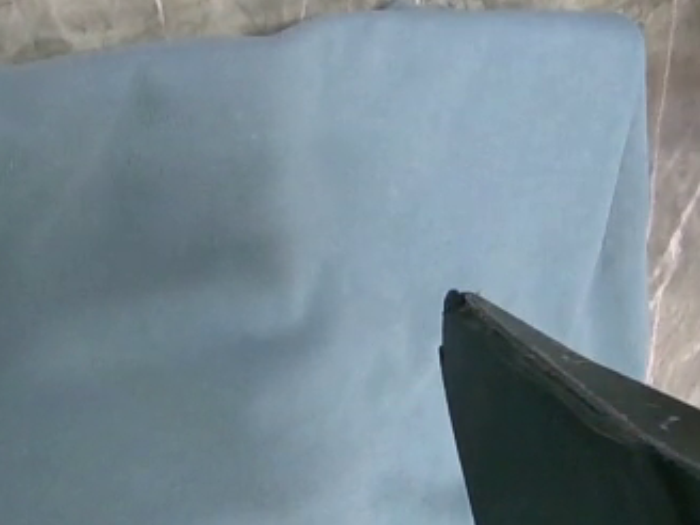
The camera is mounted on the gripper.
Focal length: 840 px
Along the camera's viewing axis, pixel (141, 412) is 18.7 centimetres out.
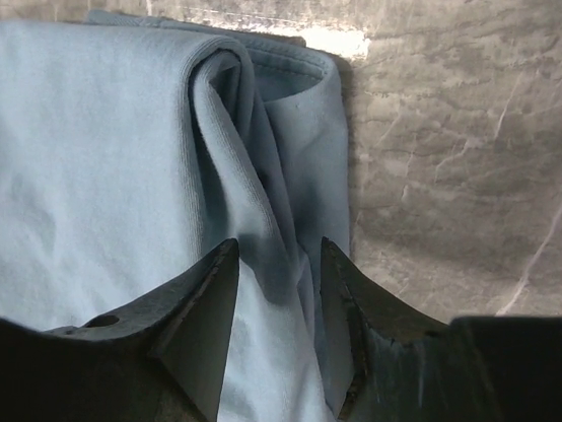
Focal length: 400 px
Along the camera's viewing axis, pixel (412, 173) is 14.4 centimetres out.
